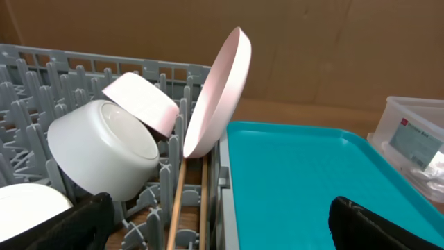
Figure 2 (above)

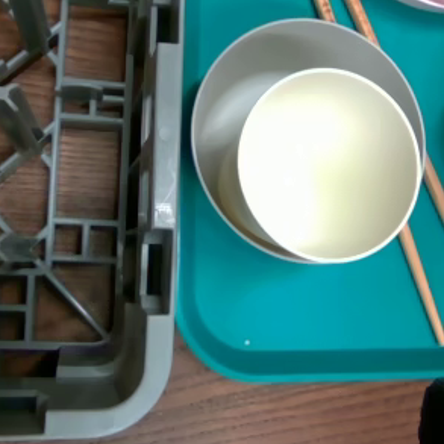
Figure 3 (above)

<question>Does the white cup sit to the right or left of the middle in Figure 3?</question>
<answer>Right</answer>
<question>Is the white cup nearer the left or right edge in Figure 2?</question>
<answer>Left</answer>
